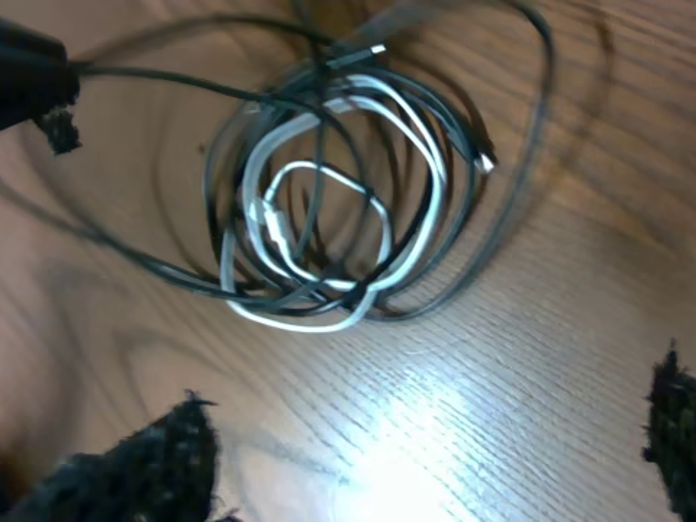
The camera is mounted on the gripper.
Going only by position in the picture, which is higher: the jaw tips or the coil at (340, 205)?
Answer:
The coil at (340, 205)
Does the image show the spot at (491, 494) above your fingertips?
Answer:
No
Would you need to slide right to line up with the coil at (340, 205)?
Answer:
No
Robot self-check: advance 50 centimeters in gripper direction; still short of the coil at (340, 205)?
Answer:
No
